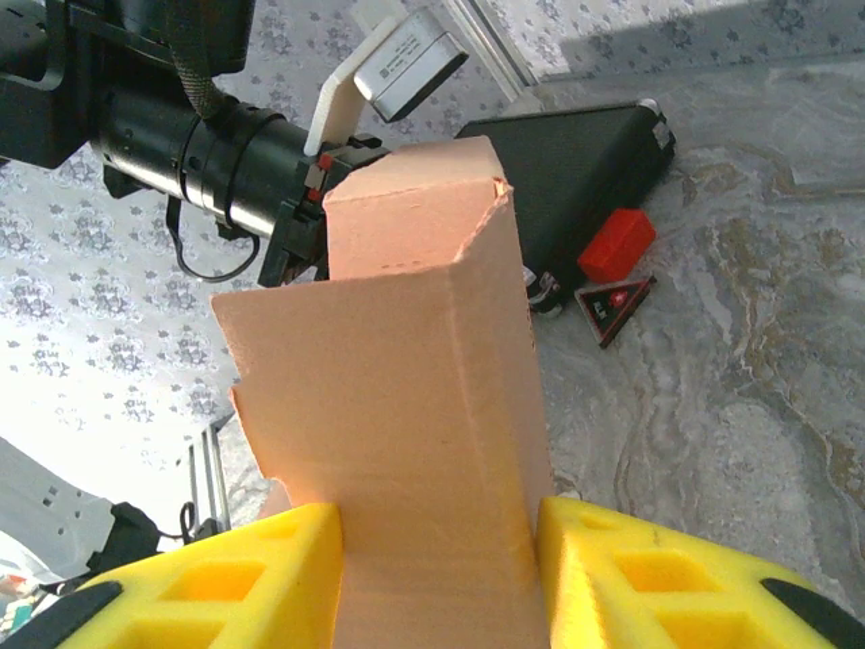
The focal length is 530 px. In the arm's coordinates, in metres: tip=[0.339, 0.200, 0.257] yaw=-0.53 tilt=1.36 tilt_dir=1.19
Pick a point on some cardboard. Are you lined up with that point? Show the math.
Cardboard: at (388, 399)
Going straight down, the gripper lands at: (440, 524)
Offset right in the image ≈ 0.009 m, ignoring height (the point only appears left of the landing spot because of the viewpoint)
Offset up in the image ≈ 0.006 m
Image right, in the arm's axes = (cos(yaw), sin(yaw)) = (cos(-0.53), sin(-0.53)) = (0.863, -0.506)
Image up, in the arm's axes = (-sin(yaw), cos(yaw)) = (0.506, 0.863)
Move = offset right × image right + offset up × image up = 0.009 × (0.863, -0.506) + 0.006 × (0.506, 0.863) = (0.011, 0.001) m
New position = tip + move = (0.339, 0.200) + (0.011, 0.001) = (0.350, 0.201) m
Length of the move = √(0.011² + 0.001²) = 0.011 m
Lined up (within 0.02 m)? 0.011 < 0.02, so yes
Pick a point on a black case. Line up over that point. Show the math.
Black case: at (577, 165)
Going straight down, the gripper lands at: (440, 524)
Offset right in the image ≈ 0.040 m
Offset up in the image ≈ 0.391 m
Image right, in the arm's axes = (cos(yaw), sin(yaw)) = (cos(-0.53), sin(-0.53)) = (0.863, -0.506)
Image up, in the arm's axes = (-sin(yaw), cos(yaw)) = (0.506, 0.863)
Move = offset right × image right + offset up × image up = 0.040 × (0.863, -0.506) + 0.391 × (0.506, 0.863) = (0.232, 0.317) m
New position = tip + move = (0.339, 0.200) + (0.232, 0.317) = (0.571, 0.517) m
Length of the move = √(0.232² + 0.317²) = 0.393 m
Lined up before the move (within 0.02 m)? 0.393 ≥ 0.02, so no
